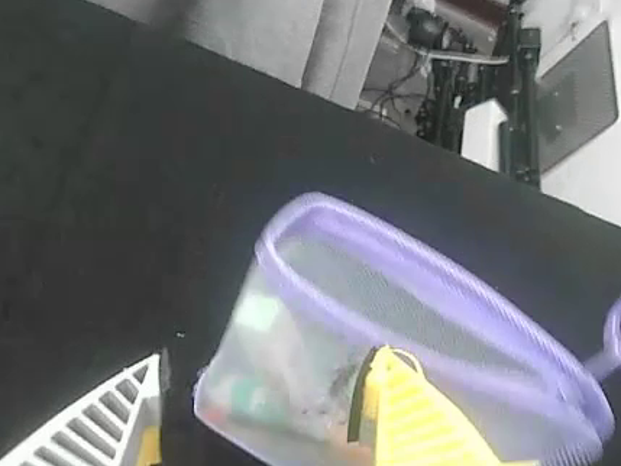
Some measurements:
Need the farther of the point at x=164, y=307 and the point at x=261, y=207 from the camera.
I think the point at x=261, y=207.
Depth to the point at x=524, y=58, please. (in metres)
The point at x=524, y=58 sits about 1.606 meters away.
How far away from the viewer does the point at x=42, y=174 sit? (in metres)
About 0.405 meters from the camera.
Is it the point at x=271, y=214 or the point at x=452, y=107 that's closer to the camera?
Pretty sure it's the point at x=271, y=214.
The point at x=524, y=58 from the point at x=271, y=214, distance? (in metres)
1.316 meters
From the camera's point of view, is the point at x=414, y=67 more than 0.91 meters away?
yep
